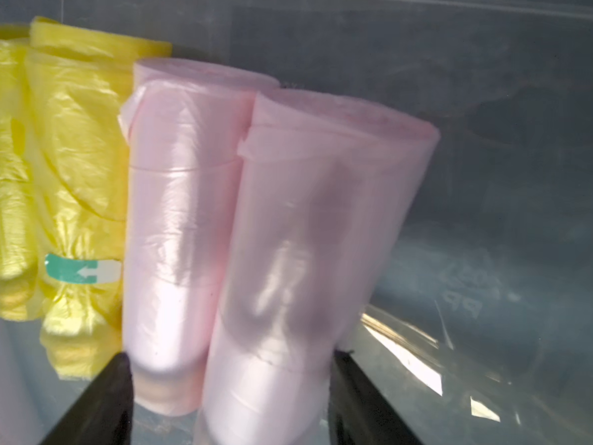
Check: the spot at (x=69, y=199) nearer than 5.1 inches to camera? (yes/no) Yes
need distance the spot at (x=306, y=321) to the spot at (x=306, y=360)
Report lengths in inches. Looks like 0.5 inches.
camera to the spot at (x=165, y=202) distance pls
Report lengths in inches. About 3.6 inches.
